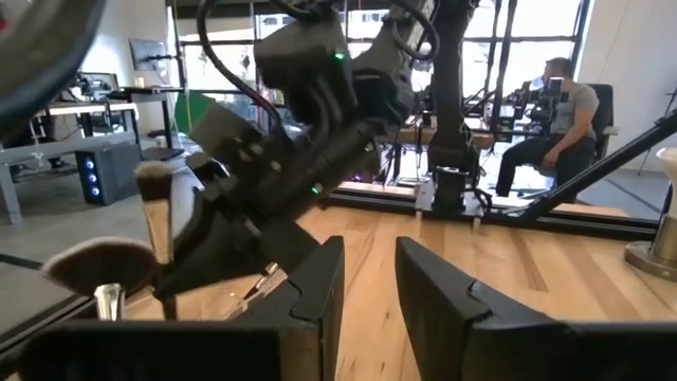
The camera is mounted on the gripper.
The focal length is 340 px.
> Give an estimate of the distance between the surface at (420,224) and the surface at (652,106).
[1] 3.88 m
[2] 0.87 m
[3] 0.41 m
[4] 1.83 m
[1]
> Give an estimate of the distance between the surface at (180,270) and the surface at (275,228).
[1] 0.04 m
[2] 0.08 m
[2]
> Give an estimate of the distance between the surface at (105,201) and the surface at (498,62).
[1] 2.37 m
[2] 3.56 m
[2]
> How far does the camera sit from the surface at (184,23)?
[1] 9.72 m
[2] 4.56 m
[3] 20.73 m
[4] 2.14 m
[2]
